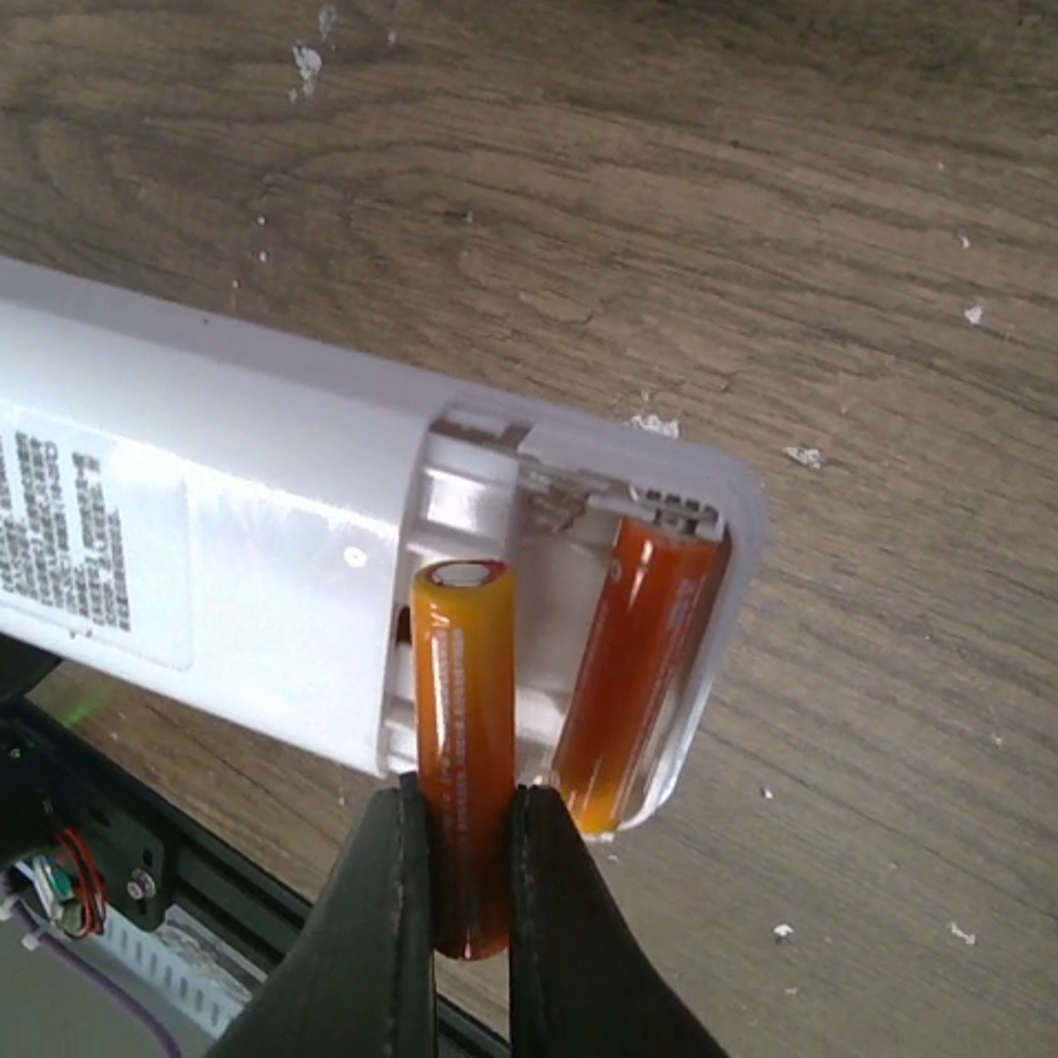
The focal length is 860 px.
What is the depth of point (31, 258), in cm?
35.3
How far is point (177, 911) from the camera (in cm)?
42.9
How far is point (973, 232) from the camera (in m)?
0.201
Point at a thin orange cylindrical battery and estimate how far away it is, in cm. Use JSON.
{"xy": [461, 600], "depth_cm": 7.9}
